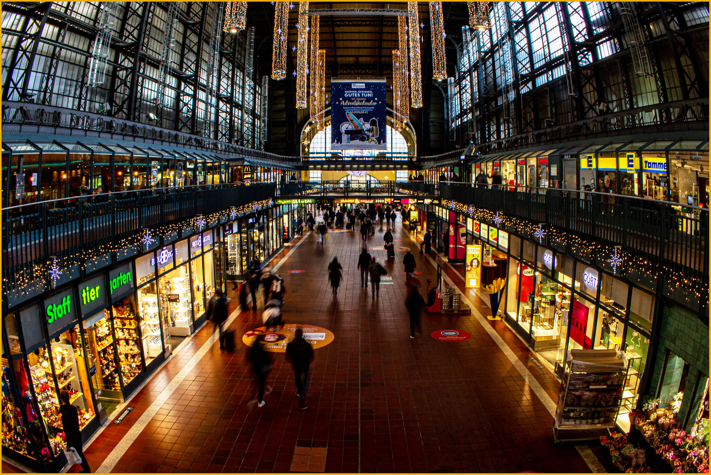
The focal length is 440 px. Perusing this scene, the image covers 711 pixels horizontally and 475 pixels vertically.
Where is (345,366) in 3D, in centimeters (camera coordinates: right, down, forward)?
(-26, 321, 1095)

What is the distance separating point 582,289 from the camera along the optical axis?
32.7 feet

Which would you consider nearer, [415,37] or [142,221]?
[142,221]

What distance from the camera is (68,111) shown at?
16.4 m

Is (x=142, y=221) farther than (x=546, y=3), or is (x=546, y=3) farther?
(x=546, y=3)

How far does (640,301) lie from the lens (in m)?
7.57

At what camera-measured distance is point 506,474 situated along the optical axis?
684cm

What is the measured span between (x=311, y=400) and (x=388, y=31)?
146 ft

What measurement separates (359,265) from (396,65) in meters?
22.5

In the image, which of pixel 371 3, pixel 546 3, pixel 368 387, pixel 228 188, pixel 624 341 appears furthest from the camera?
pixel 371 3

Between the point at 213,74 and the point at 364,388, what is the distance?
31.2 meters

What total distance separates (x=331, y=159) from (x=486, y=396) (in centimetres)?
4965

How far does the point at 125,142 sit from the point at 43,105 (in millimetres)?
4438

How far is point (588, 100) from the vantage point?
819 inches

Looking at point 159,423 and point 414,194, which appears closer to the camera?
point 159,423

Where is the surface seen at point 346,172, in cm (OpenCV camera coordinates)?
(-135, -970, 6556)

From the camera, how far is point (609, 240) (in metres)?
7.75

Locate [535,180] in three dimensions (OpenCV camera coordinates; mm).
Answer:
(9036, -2887, 22047)

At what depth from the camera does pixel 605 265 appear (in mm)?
7938

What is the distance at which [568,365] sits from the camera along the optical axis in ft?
24.8

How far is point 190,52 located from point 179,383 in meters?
27.3

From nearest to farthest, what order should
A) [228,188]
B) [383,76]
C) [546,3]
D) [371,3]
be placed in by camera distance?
[228,188]
[546,3]
[371,3]
[383,76]

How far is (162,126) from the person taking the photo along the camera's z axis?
27406 millimetres
